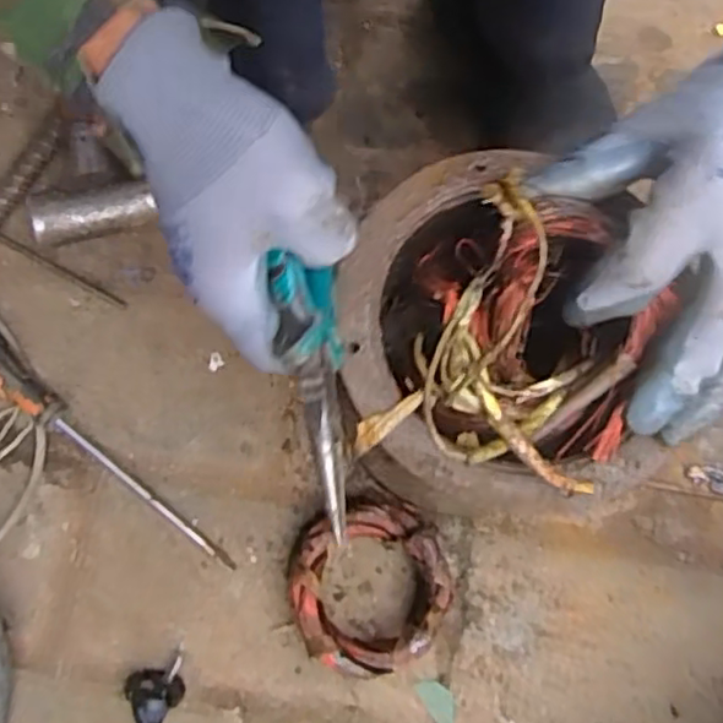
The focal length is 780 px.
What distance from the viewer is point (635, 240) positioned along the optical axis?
303 millimetres

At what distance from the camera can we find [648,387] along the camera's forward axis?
31.9cm

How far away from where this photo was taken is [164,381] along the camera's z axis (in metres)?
0.534

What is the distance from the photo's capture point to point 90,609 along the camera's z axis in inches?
20.02

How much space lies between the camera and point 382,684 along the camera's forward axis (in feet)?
1.667

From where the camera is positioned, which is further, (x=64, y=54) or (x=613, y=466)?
(x=613, y=466)

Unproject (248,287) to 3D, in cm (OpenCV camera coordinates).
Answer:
(-4.4, -2.9, 30.1)

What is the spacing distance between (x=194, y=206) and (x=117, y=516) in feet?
0.985

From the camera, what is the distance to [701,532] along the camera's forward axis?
0.534 metres

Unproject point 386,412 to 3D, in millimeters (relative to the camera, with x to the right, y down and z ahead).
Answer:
(10, 21, 340)

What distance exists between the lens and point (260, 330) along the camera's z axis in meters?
0.315

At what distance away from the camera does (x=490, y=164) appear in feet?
1.206

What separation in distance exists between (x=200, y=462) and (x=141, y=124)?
0.967 feet

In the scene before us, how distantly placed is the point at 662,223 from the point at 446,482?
135 millimetres

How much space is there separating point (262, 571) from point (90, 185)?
28.4 cm

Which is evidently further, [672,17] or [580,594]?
[672,17]

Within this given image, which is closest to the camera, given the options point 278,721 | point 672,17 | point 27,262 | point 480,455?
point 480,455

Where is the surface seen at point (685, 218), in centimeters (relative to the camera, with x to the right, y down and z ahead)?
(12.4, -5.6, 30.0)

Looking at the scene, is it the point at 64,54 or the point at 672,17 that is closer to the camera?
the point at 64,54

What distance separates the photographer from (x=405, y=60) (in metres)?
0.613

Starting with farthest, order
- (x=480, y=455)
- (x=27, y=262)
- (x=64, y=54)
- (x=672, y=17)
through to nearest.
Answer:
(x=672, y=17) > (x=27, y=262) > (x=480, y=455) > (x=64, y=54)

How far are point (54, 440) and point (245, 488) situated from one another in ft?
0.437

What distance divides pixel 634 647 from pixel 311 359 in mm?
328
